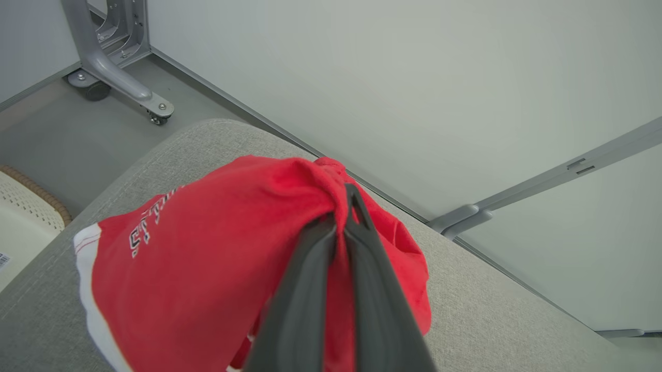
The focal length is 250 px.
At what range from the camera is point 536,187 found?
56.9 centimetres

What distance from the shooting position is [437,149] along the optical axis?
0.571 meters

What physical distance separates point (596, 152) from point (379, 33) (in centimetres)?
48.4

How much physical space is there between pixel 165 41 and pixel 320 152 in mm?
452

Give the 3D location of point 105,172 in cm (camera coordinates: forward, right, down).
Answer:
(49.6, -45.6, -1.2)

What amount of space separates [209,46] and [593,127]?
78.2 centimetres

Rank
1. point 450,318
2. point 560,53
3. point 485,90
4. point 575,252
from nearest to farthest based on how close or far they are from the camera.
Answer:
point 450,318 < point 560,53 < point 485,90 < point 575,252

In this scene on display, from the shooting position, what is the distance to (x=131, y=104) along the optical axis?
57.6cm

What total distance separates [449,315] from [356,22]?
0.451 m

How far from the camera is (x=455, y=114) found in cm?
49.8

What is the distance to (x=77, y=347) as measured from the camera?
5.59 inches

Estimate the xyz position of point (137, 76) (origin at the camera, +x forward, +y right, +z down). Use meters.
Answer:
(0.599, -0.471, -0.250)

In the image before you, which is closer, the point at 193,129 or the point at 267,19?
the point at 193,129

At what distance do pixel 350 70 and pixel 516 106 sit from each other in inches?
12.37

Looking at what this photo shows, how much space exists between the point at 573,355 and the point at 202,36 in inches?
34.80

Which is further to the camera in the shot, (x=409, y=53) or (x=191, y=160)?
(x=409, y=53)

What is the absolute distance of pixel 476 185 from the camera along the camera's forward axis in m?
0.622

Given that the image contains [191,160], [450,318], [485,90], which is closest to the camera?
[191,160]

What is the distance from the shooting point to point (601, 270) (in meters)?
0.720

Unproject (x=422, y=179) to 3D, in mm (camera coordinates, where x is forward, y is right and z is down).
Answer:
(657, 241, 2)

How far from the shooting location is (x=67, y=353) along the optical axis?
13.9 centimetres

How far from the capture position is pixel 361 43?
448 millimetres

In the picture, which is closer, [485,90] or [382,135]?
[485,90]
